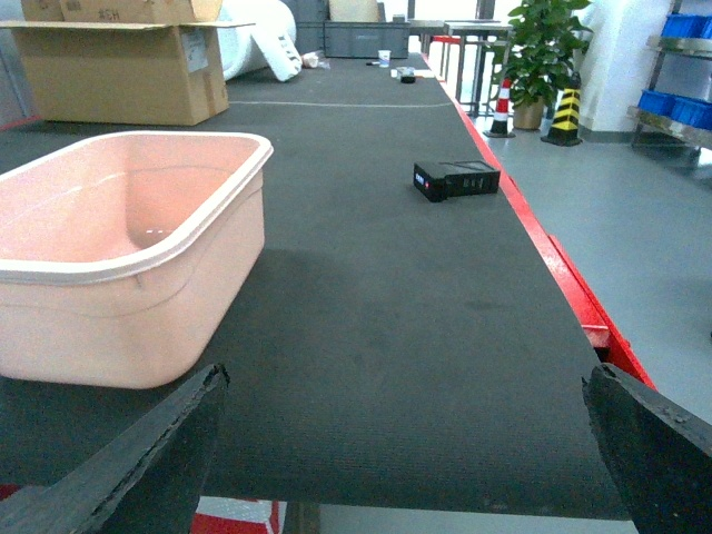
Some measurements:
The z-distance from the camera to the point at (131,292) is 30.5 cm.
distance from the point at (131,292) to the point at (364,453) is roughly 21.1 cm
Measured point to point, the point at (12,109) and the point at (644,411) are 167.0 cm apart.
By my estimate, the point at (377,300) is 50.7 cm from the camera.
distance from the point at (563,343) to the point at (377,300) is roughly 19.9 cm
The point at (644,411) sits 8.0 cm from the camera.
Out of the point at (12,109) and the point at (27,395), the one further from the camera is the point at (12,109).
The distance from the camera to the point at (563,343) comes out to 44.6 cm.
